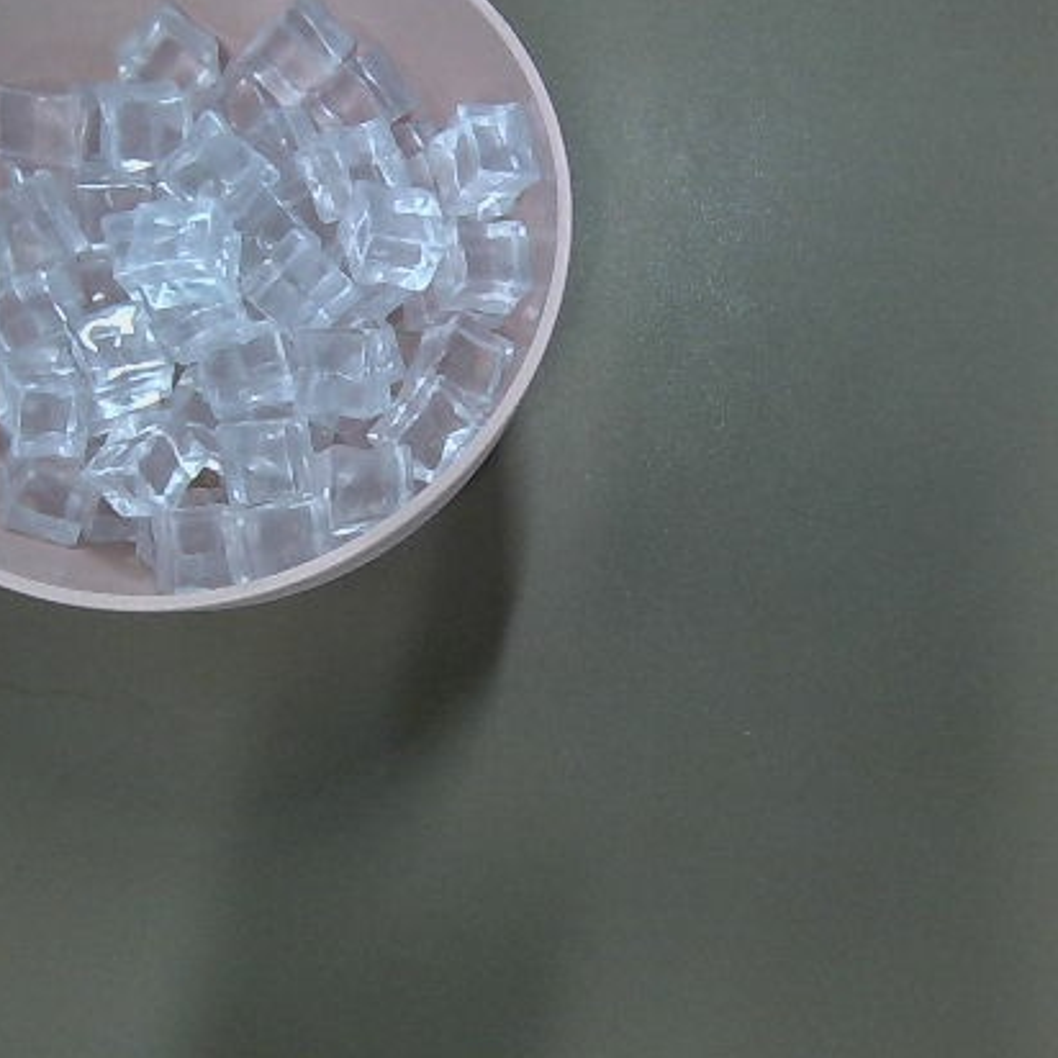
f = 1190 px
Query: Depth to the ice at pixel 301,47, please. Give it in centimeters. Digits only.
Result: 34.9
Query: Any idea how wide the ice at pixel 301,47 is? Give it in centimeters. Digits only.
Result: 3.0
